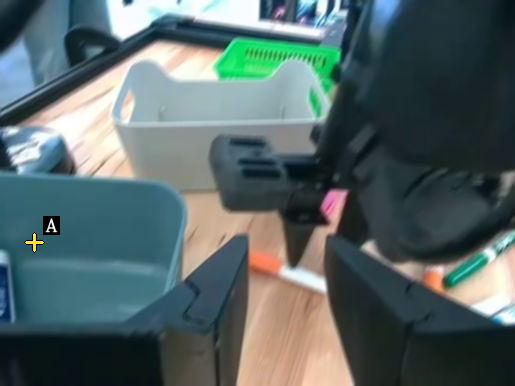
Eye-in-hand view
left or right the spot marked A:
left
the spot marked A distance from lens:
0.27 m
